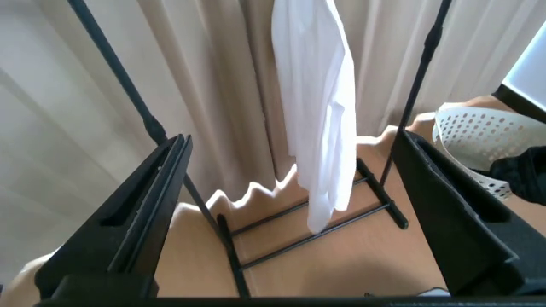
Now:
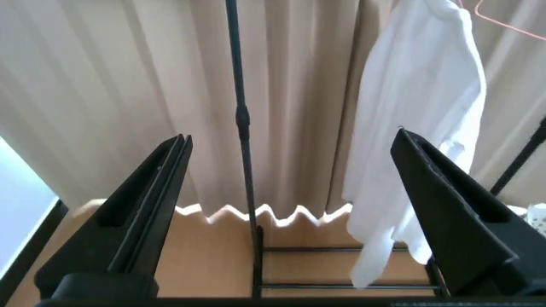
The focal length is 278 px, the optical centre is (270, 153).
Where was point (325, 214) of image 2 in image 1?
[277, 182]
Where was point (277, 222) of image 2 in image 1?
[234, 204]
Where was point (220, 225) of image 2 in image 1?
[180, 227]
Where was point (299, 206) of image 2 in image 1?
[251, 183]
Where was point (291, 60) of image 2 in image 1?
[186, 47]
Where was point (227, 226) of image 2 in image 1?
[188, 226]
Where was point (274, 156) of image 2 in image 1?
[207, 146]
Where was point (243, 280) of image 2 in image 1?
[223, 269]
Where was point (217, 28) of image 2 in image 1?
[89, 34]
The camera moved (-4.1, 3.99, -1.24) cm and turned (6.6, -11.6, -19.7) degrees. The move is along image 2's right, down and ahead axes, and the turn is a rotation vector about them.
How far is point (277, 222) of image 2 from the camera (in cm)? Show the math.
Same point in image 1: (234, 204)
Lens distortion: small
Without the rotation = (234, 204) rotated by (-6.6, 11.6, 19.7) degrees = (268, 231)
Disparity in x = 268 − 277 = -9 px, too small to triangulate
Depth by eye ≈ 141.0 cm
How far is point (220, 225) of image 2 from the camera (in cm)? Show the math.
Same point in image 1: (180, 227)
Lens distortion: small
Without the rotation = (180, 227) rotated by (-6.6, 11.6, 19.7) degrees = (212, 232)
Disparity in x = 212 − 220 = -8 px, too small to triangulate
Depth by eye ≈ 140.7 cm
